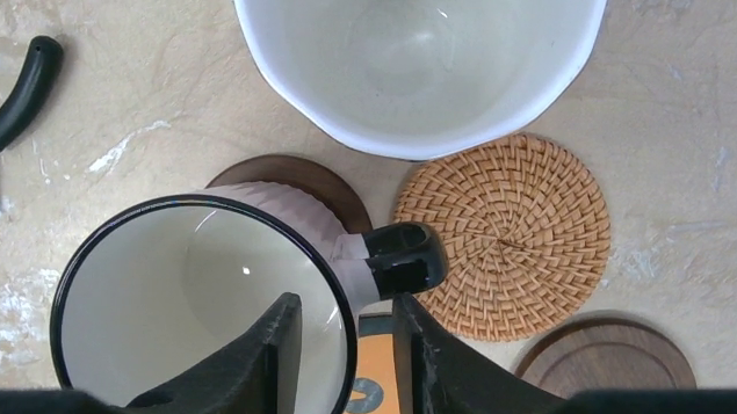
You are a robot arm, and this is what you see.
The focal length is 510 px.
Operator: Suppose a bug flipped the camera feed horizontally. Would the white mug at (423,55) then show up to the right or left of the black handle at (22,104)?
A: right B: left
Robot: B: left
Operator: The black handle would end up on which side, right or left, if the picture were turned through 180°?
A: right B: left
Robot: A: right
